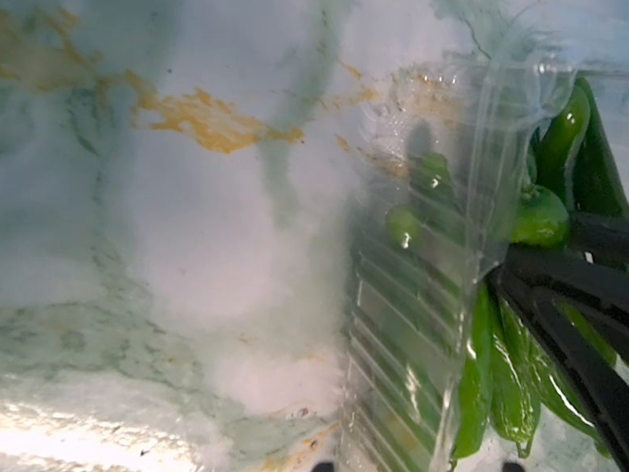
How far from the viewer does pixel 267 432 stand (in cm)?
16.4

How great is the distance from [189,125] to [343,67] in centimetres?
4.2

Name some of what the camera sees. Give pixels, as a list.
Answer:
- clear container (394, 335)

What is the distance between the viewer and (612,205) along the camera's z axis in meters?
0.173

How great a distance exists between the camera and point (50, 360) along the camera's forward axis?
0.125m

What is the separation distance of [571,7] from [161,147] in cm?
15.3

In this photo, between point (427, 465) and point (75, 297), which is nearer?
point (75, 297)

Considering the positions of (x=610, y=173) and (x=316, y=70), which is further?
(x=610, y=173)

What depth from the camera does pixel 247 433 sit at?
0.525 feet

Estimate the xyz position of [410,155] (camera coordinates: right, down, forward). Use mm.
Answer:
(30, -23, 158)

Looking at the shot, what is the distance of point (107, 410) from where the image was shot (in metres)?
0.135

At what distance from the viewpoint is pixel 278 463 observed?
0.559ft

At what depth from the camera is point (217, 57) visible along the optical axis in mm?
122

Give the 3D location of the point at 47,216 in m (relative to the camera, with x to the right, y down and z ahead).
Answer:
(-0.050, -0.004, 0.115)

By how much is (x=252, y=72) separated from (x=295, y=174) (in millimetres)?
27

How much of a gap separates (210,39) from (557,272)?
101mm

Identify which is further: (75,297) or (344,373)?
(344,373)

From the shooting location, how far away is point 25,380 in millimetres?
124
